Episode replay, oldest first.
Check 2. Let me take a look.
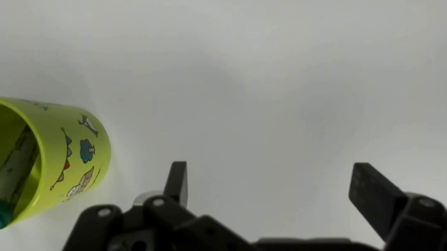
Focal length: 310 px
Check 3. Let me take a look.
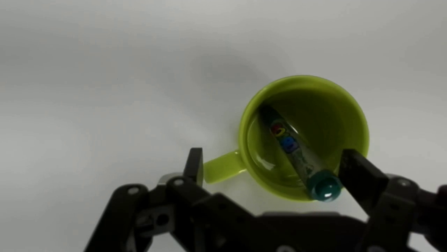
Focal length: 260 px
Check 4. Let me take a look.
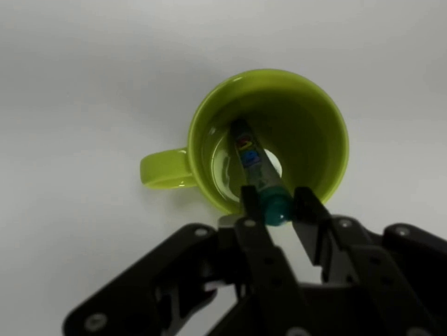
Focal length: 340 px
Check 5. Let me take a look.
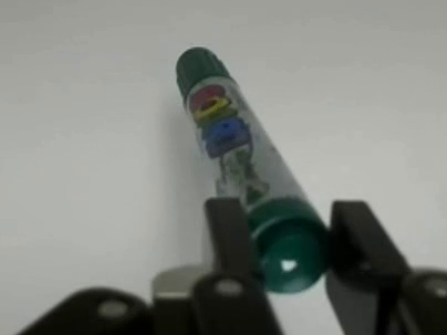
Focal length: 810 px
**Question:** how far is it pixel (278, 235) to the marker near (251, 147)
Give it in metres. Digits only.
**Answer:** 0.035

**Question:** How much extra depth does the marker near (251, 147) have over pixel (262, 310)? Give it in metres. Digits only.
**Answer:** 0.069

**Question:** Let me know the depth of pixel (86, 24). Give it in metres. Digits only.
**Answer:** 0.310

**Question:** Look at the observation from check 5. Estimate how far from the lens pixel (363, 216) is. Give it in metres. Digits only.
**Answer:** 0.161

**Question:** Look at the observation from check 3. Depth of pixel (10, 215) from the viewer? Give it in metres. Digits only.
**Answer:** 0.287

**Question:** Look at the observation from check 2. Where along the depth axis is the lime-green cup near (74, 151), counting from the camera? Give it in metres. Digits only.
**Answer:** 0.216

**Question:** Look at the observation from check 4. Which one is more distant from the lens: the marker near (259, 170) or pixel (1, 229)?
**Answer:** pixel (1, 229)

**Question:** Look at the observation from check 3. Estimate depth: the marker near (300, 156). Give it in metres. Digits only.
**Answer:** 0.179

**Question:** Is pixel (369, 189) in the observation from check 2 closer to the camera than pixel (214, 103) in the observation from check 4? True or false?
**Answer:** true

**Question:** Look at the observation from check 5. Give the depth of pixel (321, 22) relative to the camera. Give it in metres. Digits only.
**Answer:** 0.305

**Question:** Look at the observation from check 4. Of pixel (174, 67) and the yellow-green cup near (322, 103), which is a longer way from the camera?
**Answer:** pixel (174, 67)

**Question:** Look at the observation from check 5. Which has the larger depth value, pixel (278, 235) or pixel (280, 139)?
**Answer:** pixel (280, 139)

